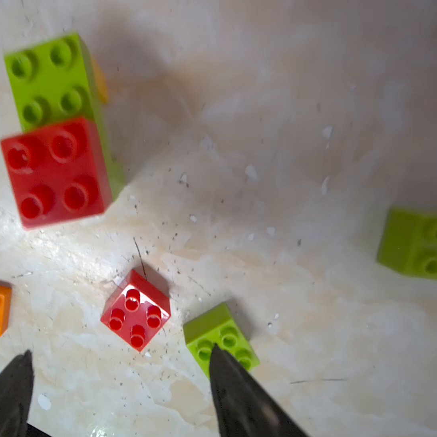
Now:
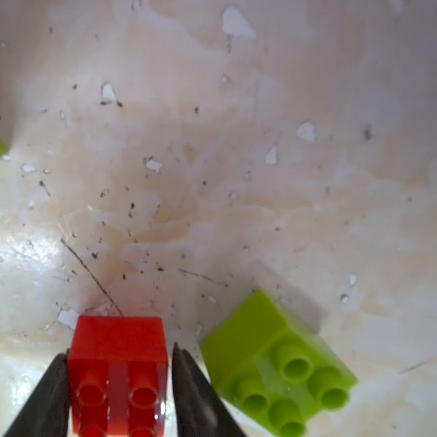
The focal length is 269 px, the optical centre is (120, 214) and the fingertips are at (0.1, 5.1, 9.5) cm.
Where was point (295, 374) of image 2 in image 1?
[228, 345]
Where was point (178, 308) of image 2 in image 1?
[180, 298]
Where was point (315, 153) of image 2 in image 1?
[272, 242]
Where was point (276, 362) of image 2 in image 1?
[220, 337]
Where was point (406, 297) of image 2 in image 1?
[302, 337]
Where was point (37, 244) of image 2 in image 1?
[120, 235]
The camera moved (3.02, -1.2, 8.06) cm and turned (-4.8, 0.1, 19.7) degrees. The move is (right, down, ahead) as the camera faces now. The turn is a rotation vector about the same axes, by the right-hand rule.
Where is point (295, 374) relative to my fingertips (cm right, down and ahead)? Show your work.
Same point in image 1: (228, 345)
Lens distortion: small
Corrected for the turn = (228, 345) rotated by (4.8, -0.1, -19.7) degrees = (257, 277)
Shift in y = 277 − 374 = -97 px
Pixels from centre = 277 − 214 = 63 px
Depth = (focal length × move down − pixels from centre × move ahead) ÷ shift = (269 × (-1.2) − 63 × 8.06) ÷ (-97) = (-322.8 − 507.78) ÷ (-97) = -830.58 ÷ (-97) = 8.6 cm
Right of the camera ≈ 5.6 cm
Down from the camera ≈ 4.8 cm
Offset = (right, down, depth) − fingertips = (5.6, 4.8, 8.6) − (0.1, 5.1, 9.5) = (5.5, -0.3, -0.9) cm
Between the fingers? no
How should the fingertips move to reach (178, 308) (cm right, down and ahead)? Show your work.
Same point in image 1: (180, 298)
Lens distortion: small
Corrected for the turn = (180, 298) rotated by (4.8, -0.1, -19.7) degrees = (199, 250)
Shift in y = 250 − 308 = -58 px
Pixels from centre = 250 − 214 = 36 px
Depth = (focal length × move down − pixels from centre × move ahead) ÷ shift = (269 × (-1.2) − 36 × 8.06) ÷ (-58) = (-322.8 − 290.16) ÷ (-58) = -612.96 ÷ (-58) = 10.6 cm
Right of the camera ≈ 2.3 cm
Down from the camera ≈ 3.4 cm
Offset = (right, down, depth) − fingertips = (2.3, 3.4, 10.6) − (0.1, 5.1, 9.5) = (2.2, -1.7, 1.1) cm
Between the fingers? no
